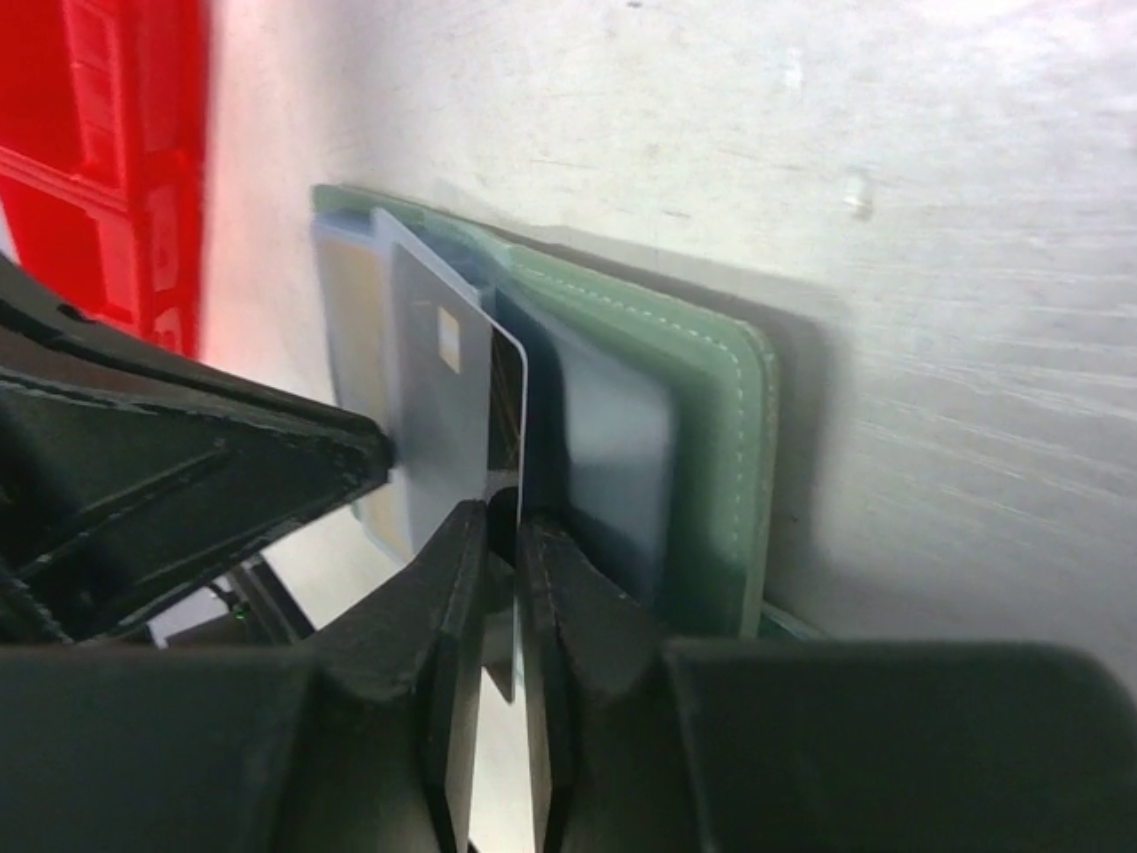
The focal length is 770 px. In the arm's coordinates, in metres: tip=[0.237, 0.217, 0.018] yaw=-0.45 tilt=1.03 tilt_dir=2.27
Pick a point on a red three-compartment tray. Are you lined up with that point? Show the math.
Red three-compartment tray: at (93, 141)
Spot straight below the gripper: (504, 518)
Gap right in the picture ~ -0.258 m
Gap up in the picture ~ 0.036 m
Picture right, in the arm's axes = (cos(yaw), sin(yaw)) = (cos(-0.45), sin(-0.45)) = (0.900, -0.435)
Picture up, in the arm's axes = (-sin(yaw), cos(yaw)) = (0.435, 0.900)
Move = gap right * picture right + gap up * picture up = -0.258 * (0.900, -0.435) + 0.036 * (0.435, 0.900) = (-0.217, 0.145) m
Target = tip + move = (0.237, 0.217) + (-0.217, 0.145) = (0.020, 0.362) m
Length of the move = sqrt((-0.217)**2 + 0.145**2) = 0.261 m
Lined up (within 0.02 m)? 0.261 >= 0.02, so no
